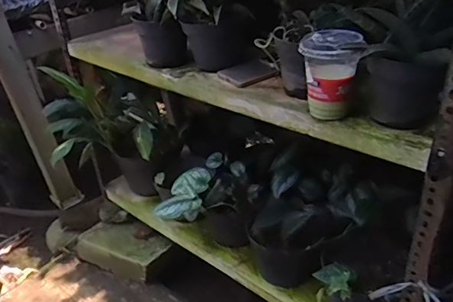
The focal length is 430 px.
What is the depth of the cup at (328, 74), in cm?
60.9
